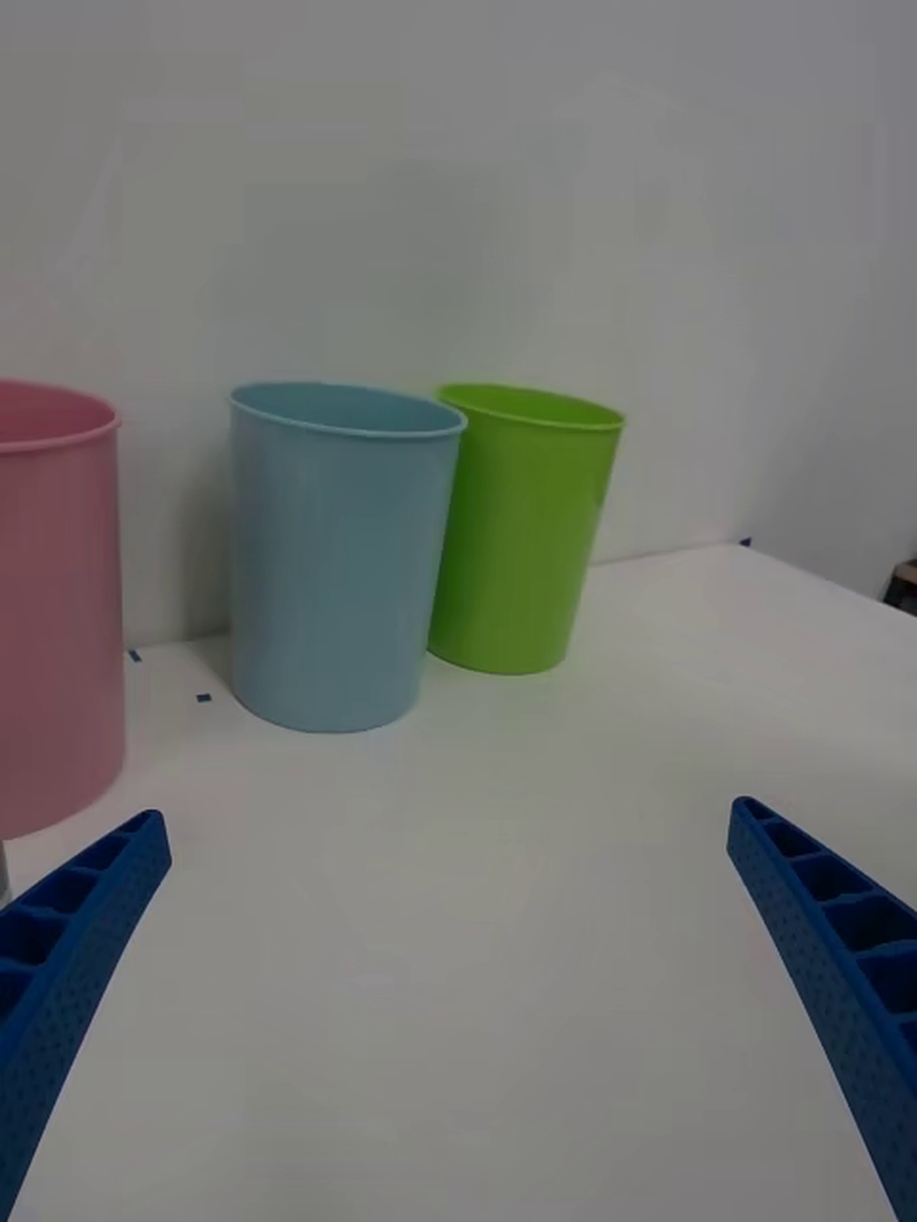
What's the light blue bin located at <339, 527>'s width? (Unit: centimetres)
14.4 centimeters.
How far from the camera would you say the pink bin located at <62, 655> is? (Unit: centimetres)
39.4 centimeters.
Quick one: the bright green bin located at <530, 489> or the light blue bin located at <339, 527>, which is farther out from the camera?
The bright green bin.
What's the end-to-end length of the light blue bin located at <339, 527>? (Unit: centimetres)
26.5 centimeters.
